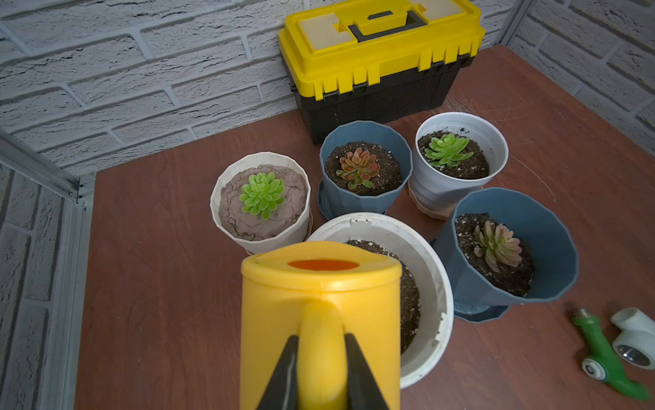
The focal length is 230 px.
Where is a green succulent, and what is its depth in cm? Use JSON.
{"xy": [262, 198], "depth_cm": 32.1}
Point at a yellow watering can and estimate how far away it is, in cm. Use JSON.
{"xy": [321, 305], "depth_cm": 7.8}
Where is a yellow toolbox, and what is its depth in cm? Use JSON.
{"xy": [376, 57], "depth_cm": 39.4}
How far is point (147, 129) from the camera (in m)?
0.519
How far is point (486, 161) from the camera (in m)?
0.371
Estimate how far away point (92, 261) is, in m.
0.424
